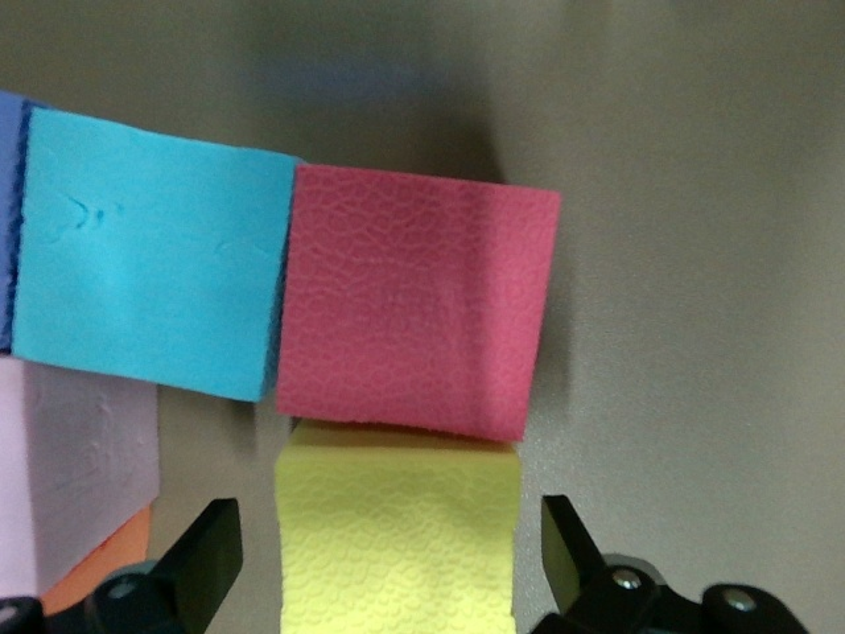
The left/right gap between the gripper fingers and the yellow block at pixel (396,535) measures four millimetres to the right.
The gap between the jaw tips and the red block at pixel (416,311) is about seventy-seven millimetres.
